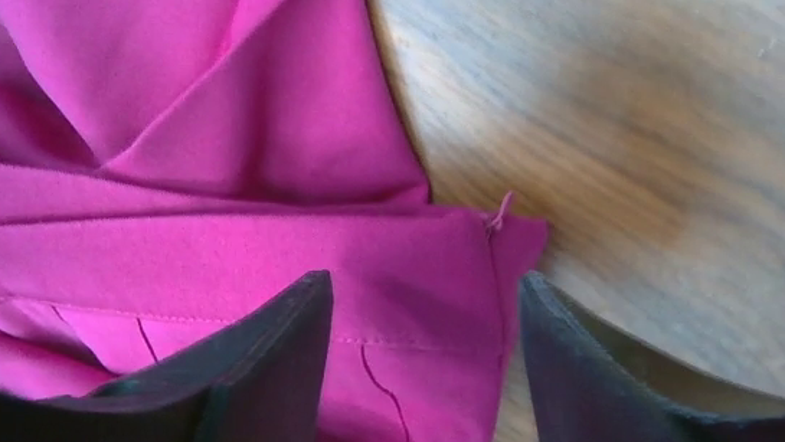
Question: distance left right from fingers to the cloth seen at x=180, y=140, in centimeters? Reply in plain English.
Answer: With respect to the gripper tips, the lateral displacement of the cloth seen at x=180, y=140 is 8.1 cm to the left.

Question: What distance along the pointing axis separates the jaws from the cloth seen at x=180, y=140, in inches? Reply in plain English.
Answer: The gripper's remaining advance to be level with the cloth seen at x=180, y=140 is 2.2 in.

